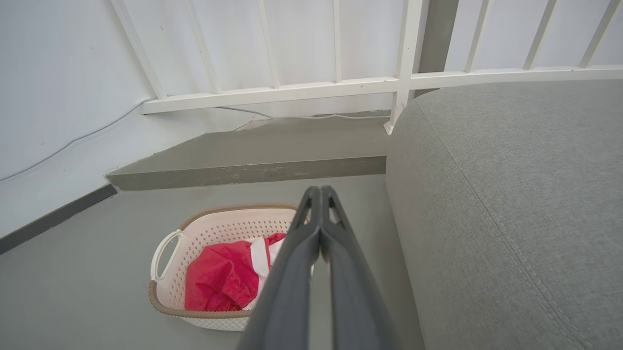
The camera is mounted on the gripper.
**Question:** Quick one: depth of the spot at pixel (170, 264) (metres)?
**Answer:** ~0.443m

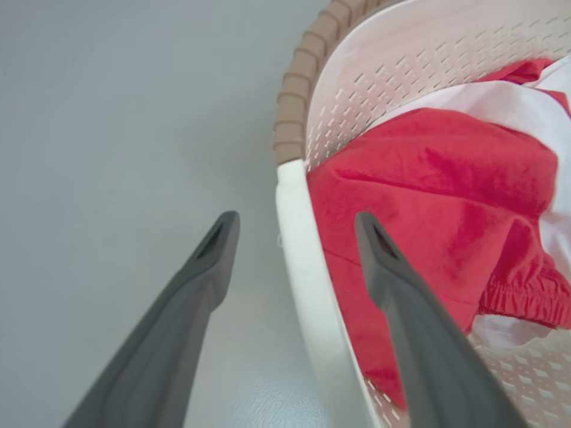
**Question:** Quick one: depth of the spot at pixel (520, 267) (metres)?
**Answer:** ~0.142m

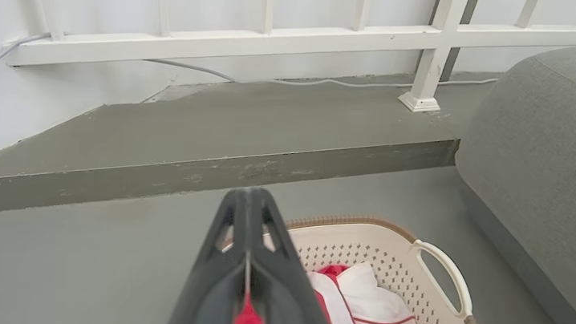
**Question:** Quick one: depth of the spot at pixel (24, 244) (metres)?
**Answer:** ~0.596m

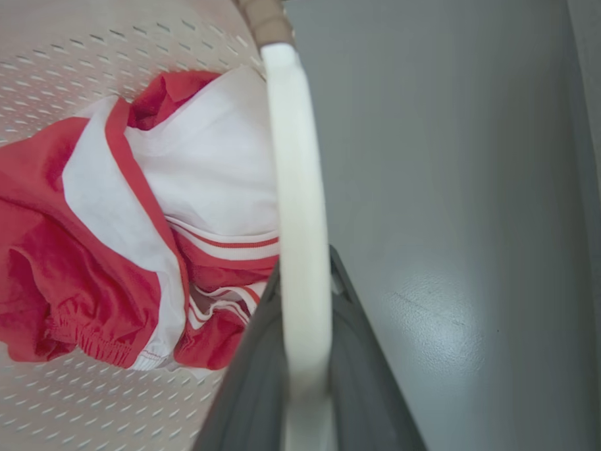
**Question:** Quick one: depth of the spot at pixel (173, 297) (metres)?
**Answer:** ~0.190m

